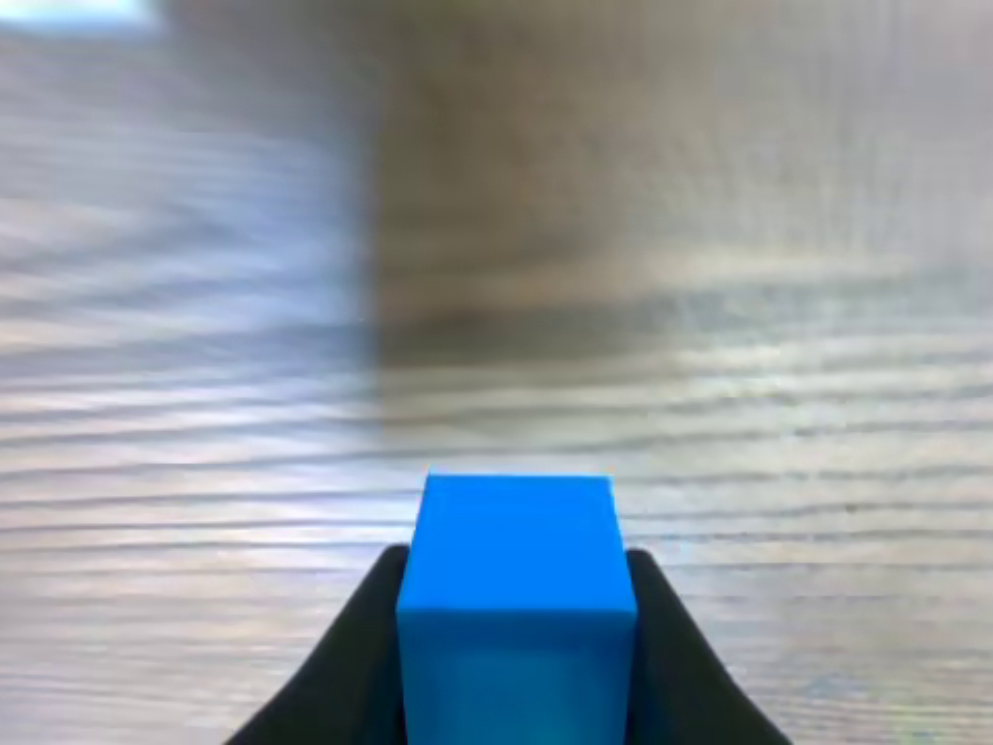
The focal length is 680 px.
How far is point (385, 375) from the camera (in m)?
0.135
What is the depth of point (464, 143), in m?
0.117
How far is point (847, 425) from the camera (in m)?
0.138
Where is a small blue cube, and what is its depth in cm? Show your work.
Location: (518, 592)
Edge pixels: (398, 610), (636, 610)
Size in the image = 636 - 398 = 238 px
Physical size ≈ 2.6 cm
Depth = focal length × physical size / size in the image = 680 × 2.6 / 238 = 7.4 cm
